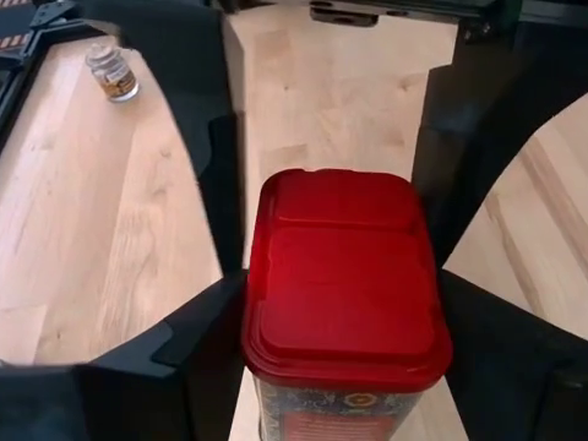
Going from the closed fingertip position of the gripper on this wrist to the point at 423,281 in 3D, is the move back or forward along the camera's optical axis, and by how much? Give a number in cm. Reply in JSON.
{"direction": "back", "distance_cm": 1.7}

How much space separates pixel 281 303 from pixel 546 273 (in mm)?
279

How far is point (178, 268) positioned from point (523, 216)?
291 millimetres

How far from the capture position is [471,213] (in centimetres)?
10.9

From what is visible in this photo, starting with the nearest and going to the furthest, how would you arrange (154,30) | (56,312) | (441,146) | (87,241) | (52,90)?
1. (154,30)
2. (441,146)
3. (56,312)
4. (87,241)
5. (52,90)

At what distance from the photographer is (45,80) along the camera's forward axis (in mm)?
535

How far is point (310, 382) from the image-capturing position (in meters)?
0.083

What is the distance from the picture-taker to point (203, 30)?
79mm

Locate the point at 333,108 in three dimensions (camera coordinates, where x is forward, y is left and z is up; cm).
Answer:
(42.5, -4.3, 12.0)

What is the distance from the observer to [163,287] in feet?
1.082

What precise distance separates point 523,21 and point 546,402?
84mm

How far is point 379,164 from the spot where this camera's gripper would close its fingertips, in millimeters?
281

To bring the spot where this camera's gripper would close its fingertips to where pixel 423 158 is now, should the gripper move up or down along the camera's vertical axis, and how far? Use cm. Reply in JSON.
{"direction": "up", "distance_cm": 4.1}

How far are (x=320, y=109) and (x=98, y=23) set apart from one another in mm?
360

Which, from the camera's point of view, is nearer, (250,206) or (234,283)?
(234,283)

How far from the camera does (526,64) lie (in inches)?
3.44

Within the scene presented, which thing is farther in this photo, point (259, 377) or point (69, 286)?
point (69, 286)

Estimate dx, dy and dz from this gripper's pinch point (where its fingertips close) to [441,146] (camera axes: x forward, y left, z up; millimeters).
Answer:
(8, -32, 42)

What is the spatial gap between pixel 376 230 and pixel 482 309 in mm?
32

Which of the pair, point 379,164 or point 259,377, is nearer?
point 259,377

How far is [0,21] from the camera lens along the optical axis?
258.5 cm

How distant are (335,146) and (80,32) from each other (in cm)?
44.3

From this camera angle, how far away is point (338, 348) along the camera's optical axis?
0.082 meters

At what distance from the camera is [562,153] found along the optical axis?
35.0 cm

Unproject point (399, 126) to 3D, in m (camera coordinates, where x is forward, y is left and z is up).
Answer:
(0.396, -0.106, 0.094)

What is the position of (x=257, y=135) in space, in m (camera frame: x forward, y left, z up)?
(0.417, 0.037, 0.089)

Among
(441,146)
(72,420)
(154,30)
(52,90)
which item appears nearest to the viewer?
(72,420)
